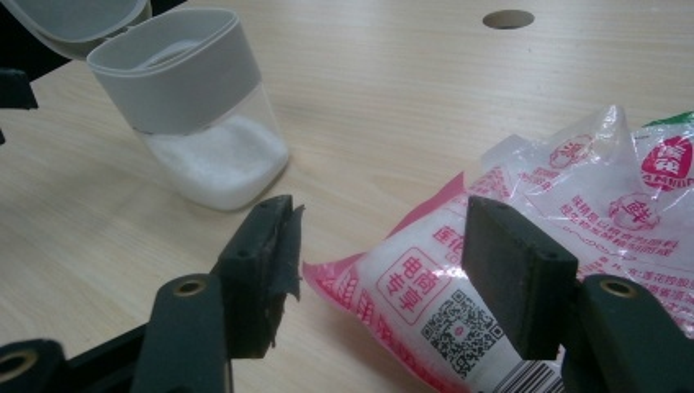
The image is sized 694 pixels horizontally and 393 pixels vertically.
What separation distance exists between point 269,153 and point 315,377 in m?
0.142

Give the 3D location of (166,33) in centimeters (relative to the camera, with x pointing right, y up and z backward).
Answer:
(-11.3, 10.2, -22.1)

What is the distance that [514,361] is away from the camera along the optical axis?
10.7 cm

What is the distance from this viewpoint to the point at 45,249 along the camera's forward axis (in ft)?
0.809

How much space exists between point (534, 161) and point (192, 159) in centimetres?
18.8

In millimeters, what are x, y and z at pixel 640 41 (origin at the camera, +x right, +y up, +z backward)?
(249, 131, -299)

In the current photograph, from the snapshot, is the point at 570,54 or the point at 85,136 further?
the point at 85,136

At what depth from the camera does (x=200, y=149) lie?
0.679 feet

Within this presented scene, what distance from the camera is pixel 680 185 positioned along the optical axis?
14.2cm

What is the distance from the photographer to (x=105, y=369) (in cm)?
6.0

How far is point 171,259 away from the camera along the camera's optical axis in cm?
22.1

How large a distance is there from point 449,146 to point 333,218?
9.8 cm

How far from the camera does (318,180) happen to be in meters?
0.247

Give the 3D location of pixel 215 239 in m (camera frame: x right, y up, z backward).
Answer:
(-0.083, -0.028, -0.225)

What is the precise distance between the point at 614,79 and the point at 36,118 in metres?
0.566

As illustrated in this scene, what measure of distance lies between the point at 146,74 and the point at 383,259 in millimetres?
139

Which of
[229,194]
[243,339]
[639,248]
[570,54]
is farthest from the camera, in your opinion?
[570,54]

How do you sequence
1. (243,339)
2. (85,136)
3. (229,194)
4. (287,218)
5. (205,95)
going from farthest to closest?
1. (85,136)
2. (229,194)
3. (205,95)
4. (287,218)
5. (243,339)

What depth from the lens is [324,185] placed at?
0.243 meters

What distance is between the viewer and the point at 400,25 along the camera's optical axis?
1.313 feet

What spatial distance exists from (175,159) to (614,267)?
22.1cm

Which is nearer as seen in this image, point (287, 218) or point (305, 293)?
point (287, 218)

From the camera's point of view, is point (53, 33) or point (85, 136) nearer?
point (53, 33)
